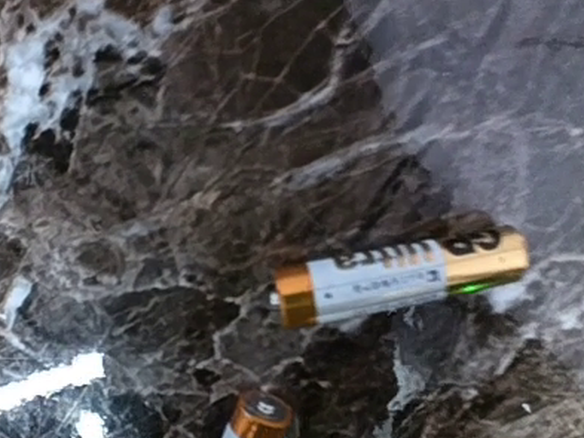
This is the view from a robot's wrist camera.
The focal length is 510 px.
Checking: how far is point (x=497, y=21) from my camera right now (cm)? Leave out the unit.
7.9
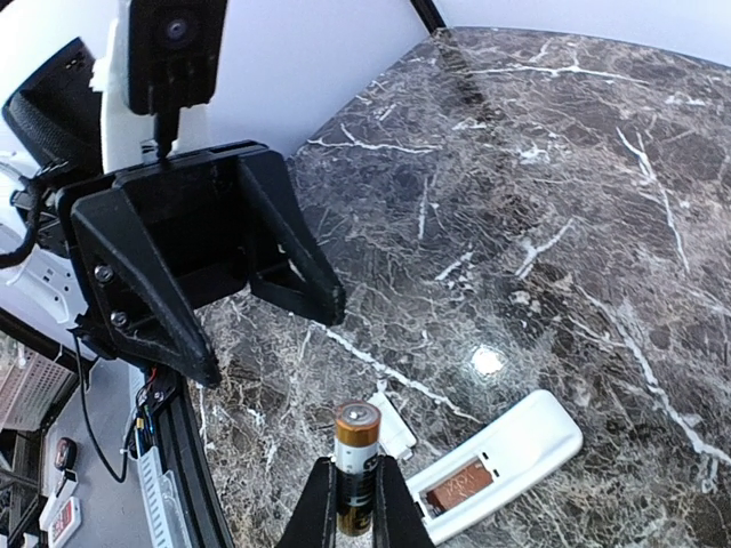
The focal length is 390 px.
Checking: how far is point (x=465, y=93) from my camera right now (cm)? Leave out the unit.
47.1
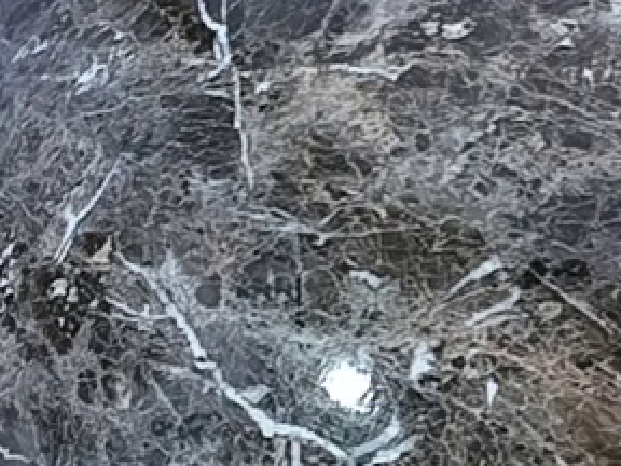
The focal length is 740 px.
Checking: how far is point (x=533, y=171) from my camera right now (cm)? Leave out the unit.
29.2
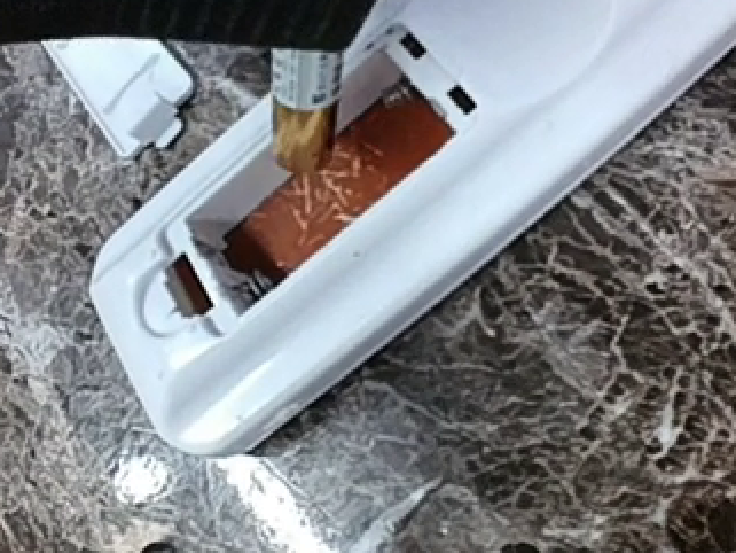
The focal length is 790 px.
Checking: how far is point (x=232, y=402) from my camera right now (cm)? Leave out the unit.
12.7
